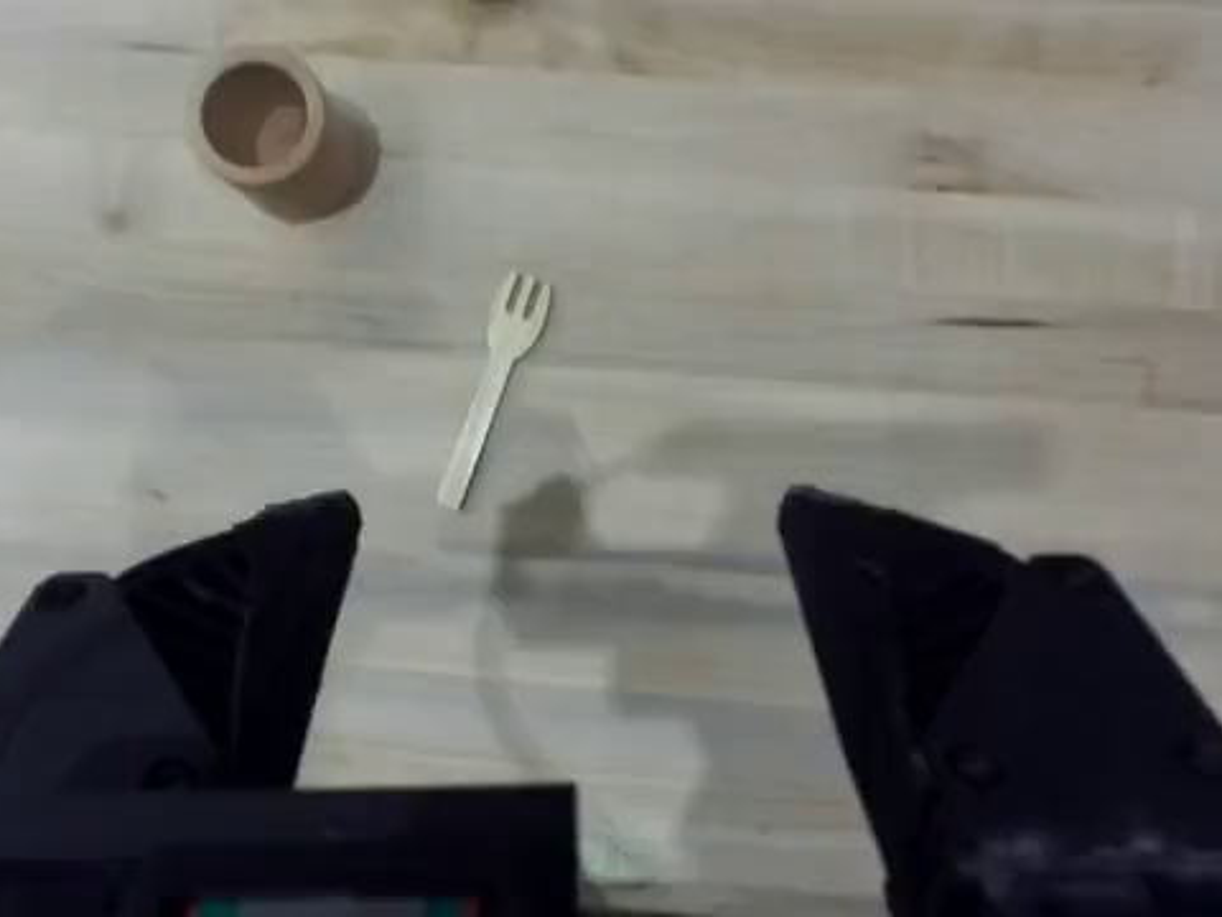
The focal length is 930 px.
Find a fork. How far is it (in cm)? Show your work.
Location: (525, 296)
Edges: (454, 507), (532, 275)
Size in pixels = sqrt((532 - 454)**2 + (507 - 275)**2) = 245 px
True size ~ 11.1 cm
Depth = focal length * true size / size in pixels = 930 * 11.1 / 245 = 42.1 cm
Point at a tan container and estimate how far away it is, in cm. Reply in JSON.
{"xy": [286, 141], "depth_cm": 41.4}
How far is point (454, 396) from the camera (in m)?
0.43
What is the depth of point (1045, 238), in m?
0.42
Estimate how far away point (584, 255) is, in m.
0.42
